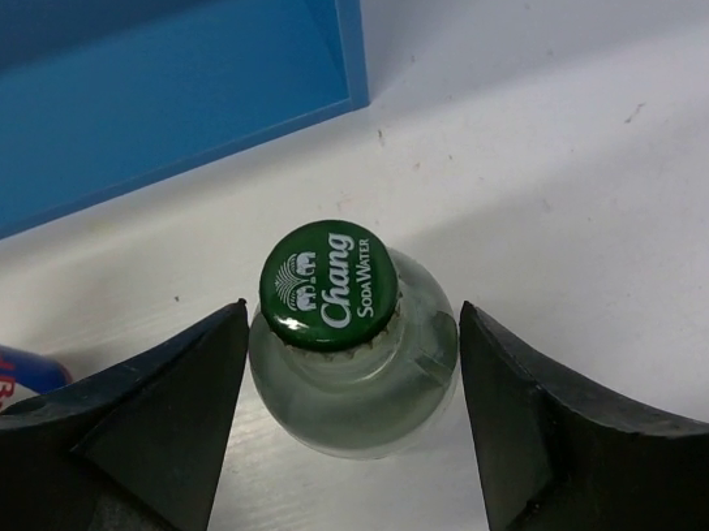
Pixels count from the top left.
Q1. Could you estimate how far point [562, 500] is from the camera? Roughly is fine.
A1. 7 cm

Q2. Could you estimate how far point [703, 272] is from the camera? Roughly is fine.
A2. 26 cm

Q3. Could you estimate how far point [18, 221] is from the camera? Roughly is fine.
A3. 29 cm

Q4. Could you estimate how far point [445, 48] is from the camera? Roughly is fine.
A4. 32 cm

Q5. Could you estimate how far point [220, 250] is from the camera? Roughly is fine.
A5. 29 cm

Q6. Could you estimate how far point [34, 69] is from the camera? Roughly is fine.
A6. 33 cm

